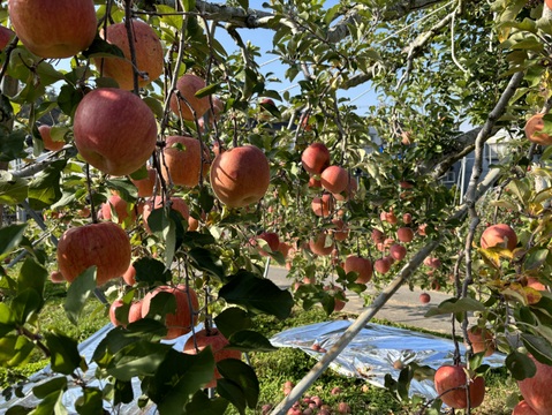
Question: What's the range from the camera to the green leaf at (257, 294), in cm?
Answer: roughly 65.9 cm

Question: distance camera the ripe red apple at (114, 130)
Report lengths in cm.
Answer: roughly 62.6 cm

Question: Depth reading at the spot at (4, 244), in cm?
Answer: roughly 56.9 cm

